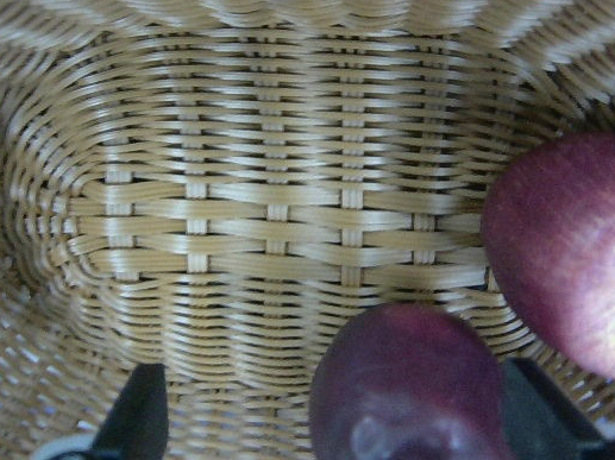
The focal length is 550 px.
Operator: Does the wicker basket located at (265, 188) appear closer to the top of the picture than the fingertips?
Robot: yes
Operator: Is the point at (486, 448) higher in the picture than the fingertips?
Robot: no
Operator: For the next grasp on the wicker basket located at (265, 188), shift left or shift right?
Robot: left
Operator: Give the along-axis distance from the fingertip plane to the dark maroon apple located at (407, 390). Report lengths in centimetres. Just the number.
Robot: 2.5
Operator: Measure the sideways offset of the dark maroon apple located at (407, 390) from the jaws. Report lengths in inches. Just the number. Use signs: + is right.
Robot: 1.1
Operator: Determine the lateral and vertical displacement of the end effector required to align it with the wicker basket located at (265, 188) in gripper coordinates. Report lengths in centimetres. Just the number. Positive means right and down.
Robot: (-2.2, -4.4)
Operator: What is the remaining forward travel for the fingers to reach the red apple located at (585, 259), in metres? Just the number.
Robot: 0.006
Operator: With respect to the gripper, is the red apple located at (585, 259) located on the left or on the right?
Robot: right
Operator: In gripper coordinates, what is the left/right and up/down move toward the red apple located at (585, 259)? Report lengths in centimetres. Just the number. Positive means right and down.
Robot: (7.5, -3.2)
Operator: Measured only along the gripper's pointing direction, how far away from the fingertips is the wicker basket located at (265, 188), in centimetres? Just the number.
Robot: 7.3
